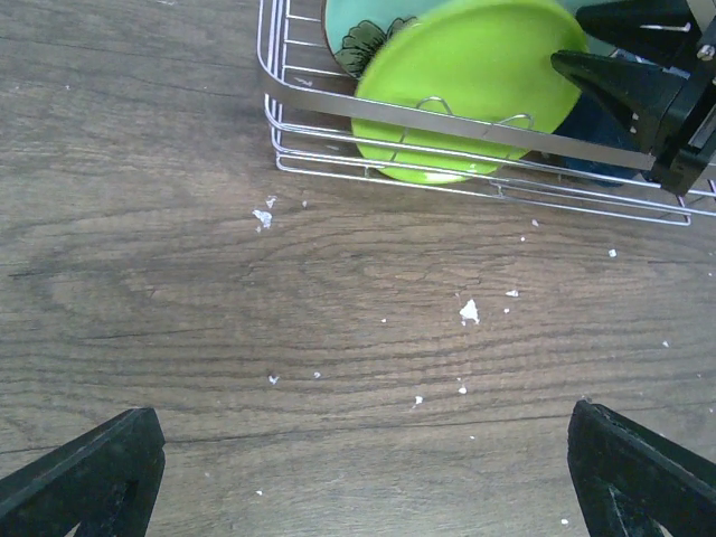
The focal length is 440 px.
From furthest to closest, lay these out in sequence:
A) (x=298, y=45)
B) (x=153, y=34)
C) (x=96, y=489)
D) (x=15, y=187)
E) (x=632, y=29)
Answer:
1. (x=298, y=45)
2. (x=153, y=34)
3. (x=15, y=187)
4. (x=632, y=29)
5. (x=96, y=489)

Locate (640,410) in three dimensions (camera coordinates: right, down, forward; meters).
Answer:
(0.209, 0.103, 0.326)

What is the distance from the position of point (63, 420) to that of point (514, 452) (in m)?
0.27

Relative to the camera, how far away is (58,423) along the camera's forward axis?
0.23 metres

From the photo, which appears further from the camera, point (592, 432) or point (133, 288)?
point (133, 288)

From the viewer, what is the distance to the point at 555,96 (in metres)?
0.29

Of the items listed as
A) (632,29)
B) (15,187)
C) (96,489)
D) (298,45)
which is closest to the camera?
(96,489)

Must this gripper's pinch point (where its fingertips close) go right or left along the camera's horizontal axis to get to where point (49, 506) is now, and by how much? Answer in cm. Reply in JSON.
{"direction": "left", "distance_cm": 4.6}

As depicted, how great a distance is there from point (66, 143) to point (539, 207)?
0.37 m

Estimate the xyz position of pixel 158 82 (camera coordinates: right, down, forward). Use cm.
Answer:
(-15.7, -14.6, 33.5)

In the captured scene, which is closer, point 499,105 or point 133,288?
point 133,288

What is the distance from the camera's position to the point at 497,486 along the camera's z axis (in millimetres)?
276

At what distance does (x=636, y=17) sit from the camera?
238 millimetres

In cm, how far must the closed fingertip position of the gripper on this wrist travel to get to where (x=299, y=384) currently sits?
18.4

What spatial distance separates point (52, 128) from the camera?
0.974ft

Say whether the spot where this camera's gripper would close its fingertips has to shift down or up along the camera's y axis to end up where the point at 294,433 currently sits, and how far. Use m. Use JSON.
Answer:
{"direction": "down", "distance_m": 0.061}

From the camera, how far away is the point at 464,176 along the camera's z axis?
0.33 metres

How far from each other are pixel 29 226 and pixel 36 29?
16.9cm

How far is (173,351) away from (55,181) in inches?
5.51

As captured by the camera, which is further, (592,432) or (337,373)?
(337,373)

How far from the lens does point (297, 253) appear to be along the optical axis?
307 millimetres

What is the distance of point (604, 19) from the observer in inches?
9.76

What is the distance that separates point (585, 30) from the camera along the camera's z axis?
262 millimetres

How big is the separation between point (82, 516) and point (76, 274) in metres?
0.23

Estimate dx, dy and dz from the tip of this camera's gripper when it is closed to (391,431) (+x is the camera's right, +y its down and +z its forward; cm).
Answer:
(1.7, 6.5, 17.8)

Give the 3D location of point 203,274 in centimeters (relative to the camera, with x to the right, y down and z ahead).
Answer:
(-10.3, 0.2, 28.3)

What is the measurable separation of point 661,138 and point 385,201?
182 mm
